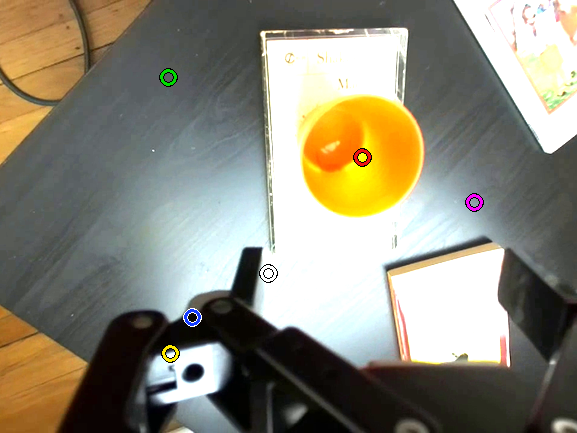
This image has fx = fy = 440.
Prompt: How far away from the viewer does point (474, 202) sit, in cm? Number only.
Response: 39.4

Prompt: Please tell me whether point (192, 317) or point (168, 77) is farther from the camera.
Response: point (168, 77)

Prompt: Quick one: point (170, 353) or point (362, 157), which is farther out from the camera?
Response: point (362, 157)

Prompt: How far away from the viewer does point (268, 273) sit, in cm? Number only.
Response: 39.0

